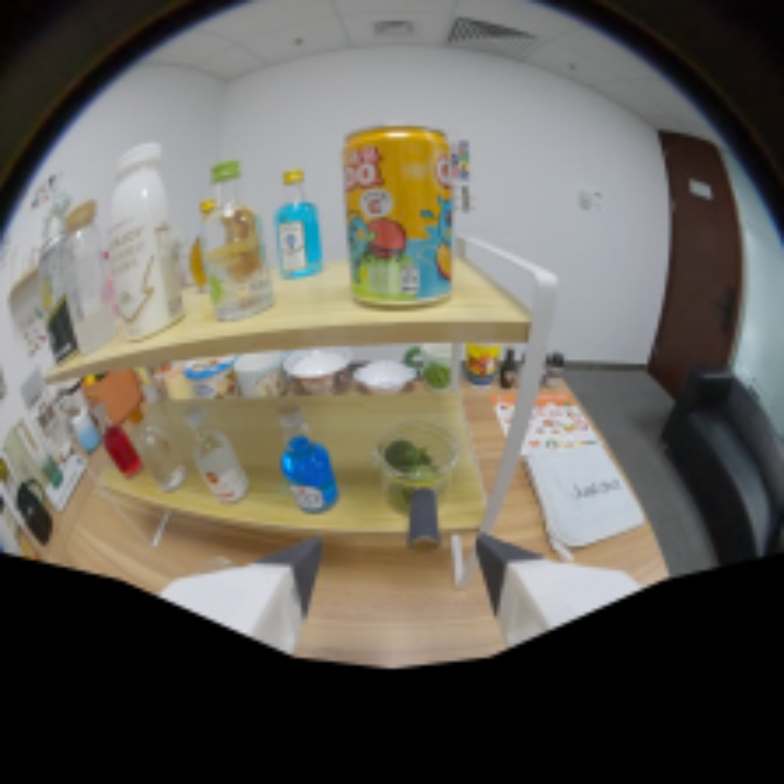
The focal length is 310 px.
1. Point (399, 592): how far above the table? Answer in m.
approx. 0.000 m
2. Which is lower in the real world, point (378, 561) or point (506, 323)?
point (378, 561)
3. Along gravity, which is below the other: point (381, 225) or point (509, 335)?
point (509, 335)
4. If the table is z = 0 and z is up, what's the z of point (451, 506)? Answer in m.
approx. 0.159 m
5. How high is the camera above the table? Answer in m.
approx. 0.376 m
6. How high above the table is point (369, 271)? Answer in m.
approx. 0.349 m
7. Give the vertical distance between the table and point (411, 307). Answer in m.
approx. 0.330 m
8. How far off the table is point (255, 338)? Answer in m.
approx. 0.325 m
